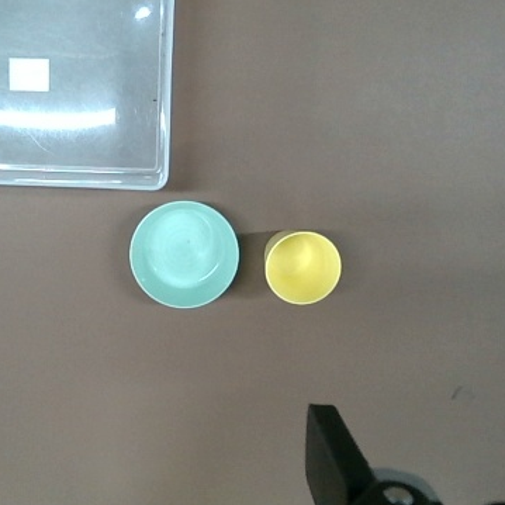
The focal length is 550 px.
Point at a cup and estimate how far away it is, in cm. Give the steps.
Location: (303, 263)
Edge pixels: (265, 267), (341, 267)
Span in the image = 341 − 265 = 76 px
Actual span ≈ 7.7 cm
Distance = focal length × actual span ÷ span in the image = 550 × 7.7 ÷ 76 = 55.7 cm
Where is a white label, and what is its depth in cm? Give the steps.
Location: (30, 73)
Edge pixels: (9, 74), (48, 74)
Span in the image = 48 − 9 = 39 px
Actual span ≈ 4.5 cm
Distance = focal length × actual span ÷ span in the image = 550 × 4.5 ÷ 39 = 63.5 cm
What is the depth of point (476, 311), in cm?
64.8
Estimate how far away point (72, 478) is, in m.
0.684
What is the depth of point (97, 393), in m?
0.667
